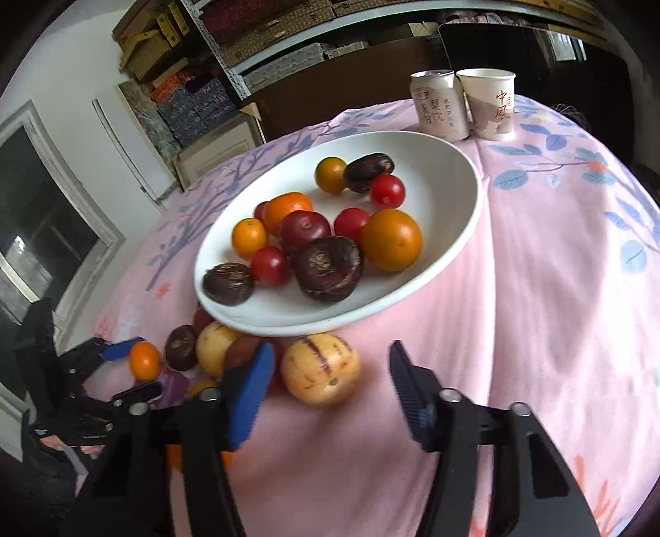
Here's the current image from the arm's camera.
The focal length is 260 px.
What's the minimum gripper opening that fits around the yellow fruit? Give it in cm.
3.9
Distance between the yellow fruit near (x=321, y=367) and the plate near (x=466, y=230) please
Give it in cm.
10.1
